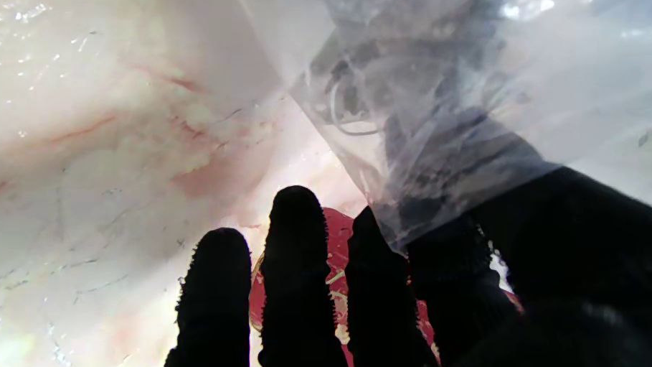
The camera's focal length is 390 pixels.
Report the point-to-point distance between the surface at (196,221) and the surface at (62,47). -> 10.1 cm.
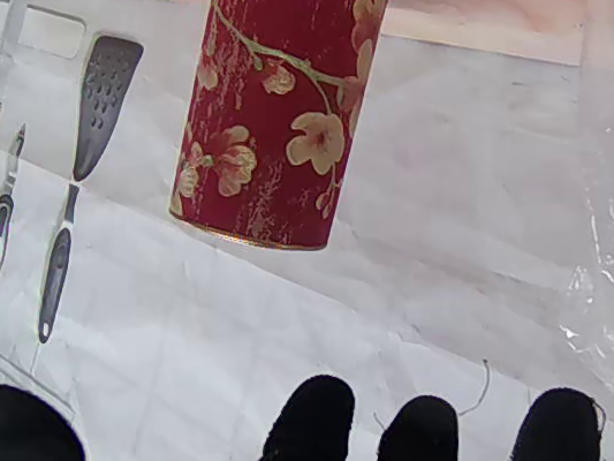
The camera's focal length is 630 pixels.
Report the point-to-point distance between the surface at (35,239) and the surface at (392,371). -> 46.6 cm.
